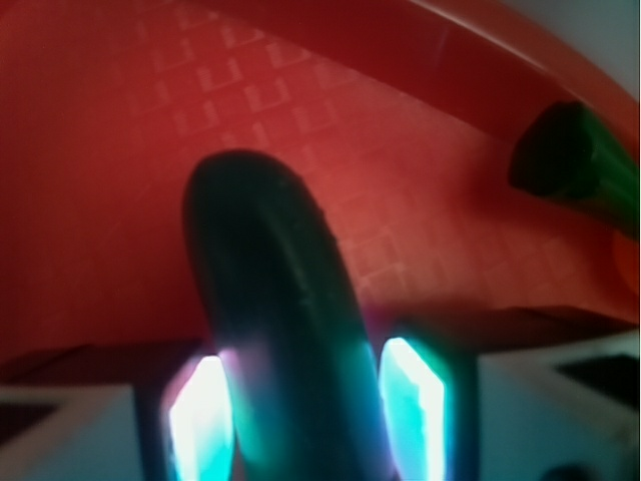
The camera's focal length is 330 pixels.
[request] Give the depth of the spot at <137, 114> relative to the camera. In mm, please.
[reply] 68 mm
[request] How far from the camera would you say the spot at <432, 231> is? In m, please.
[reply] 0.069 m
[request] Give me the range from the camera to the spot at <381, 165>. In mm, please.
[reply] 69 mm
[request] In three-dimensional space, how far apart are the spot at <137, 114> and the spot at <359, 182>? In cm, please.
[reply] 4.9 cm
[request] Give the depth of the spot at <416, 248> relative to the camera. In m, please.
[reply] 0.069 m
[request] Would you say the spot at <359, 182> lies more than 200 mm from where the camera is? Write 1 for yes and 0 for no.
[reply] 0
